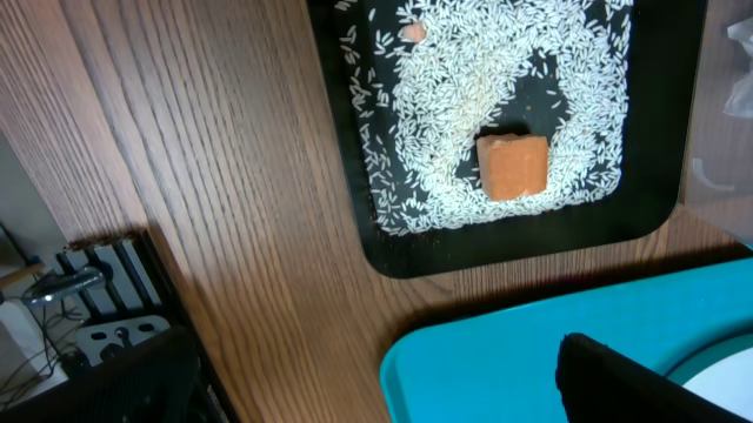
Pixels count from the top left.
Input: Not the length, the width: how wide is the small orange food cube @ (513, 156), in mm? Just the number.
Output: 39
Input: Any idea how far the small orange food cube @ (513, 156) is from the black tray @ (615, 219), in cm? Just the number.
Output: 10.2
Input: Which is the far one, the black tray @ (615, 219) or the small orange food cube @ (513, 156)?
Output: black tray
